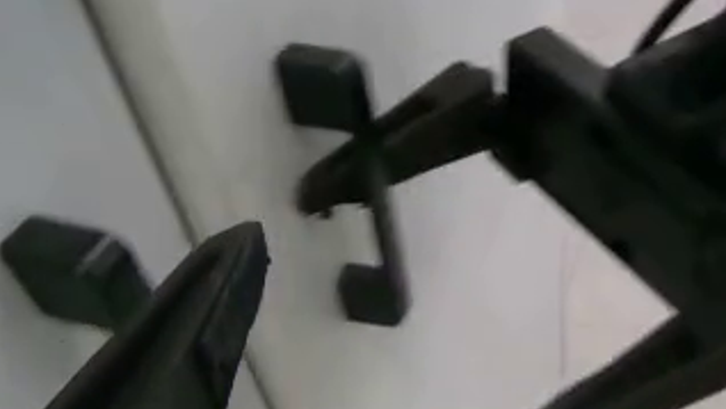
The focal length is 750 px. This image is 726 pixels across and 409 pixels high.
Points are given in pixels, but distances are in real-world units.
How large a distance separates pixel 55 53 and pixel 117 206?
0.131 feet

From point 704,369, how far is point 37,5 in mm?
182

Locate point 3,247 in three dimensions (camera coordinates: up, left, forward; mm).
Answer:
(-10, 76, 177)

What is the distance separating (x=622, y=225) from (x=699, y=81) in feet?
0.15

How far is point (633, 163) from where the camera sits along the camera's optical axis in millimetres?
204

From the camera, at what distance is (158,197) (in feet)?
0.72

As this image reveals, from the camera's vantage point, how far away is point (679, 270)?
0.20 m

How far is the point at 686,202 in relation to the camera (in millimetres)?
194

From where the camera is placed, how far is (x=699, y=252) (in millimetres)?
190

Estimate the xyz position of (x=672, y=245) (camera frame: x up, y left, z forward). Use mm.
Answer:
(-11, -86, 199)

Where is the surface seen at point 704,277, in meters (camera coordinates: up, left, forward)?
(-0.019, -0.092, 0.189)

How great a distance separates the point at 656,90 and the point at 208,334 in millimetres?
150

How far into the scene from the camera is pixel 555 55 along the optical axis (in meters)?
0.23

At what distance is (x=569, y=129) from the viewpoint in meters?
0.22

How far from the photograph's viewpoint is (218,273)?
11.9 centimetres

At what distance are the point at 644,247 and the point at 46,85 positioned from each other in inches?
6.17

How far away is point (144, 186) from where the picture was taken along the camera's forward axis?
21.6 cm
